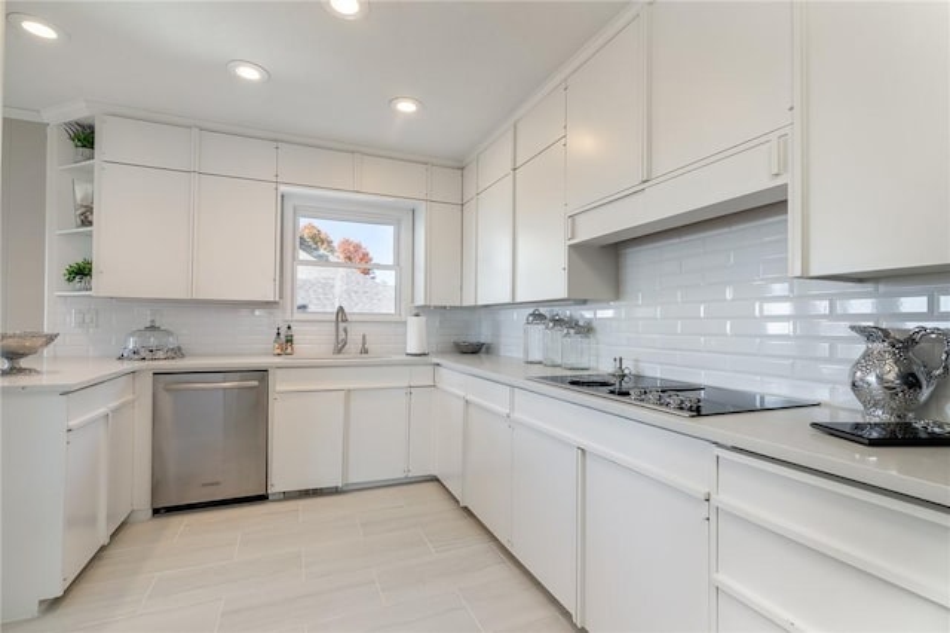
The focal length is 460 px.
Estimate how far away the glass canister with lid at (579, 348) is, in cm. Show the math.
Edges: (578, 320), (576, 369)
True size ≈ 27.4 cm
Size in pixels = √((578 − 576)² + (369 − 320)²) = 49 px
Depth = focal length × true size ÷ size in pixels = 460 × 27.4 ÷ 49 = 257.2 cm
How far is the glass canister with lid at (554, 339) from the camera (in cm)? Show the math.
Edges: (557, 313), (550, 365)
True size ≈ 31.9 cm
Size in pixels = √((557 − 550)² + (365 − 313)²) = 52 px
Depth = focal length × true size ÷ size in pixels = 460 × 31.9 ÷ 52 = 282.2 cm
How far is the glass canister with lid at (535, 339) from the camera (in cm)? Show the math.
Edges: (537, 308), (531, 363)
True size ≈ 37.2 cm
Size in pixels = √((537 − 531)² + (363 − 308)²) = 55 px
Depth = focal length × true size ÷ size in pixels = 460 × 37.2 ÷ 55 = 311.1 cm
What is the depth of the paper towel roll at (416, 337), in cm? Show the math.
Edges: (417, 313), (416, 356)
True size ≈ 32.1 cm
Size in pixels = √((417 − 416)² + (356 − 313)²) = 43 px
Depth = focal length × true size ÷ size in pixels = 460 × 32.1 ÷ 43 = 343.4 cm
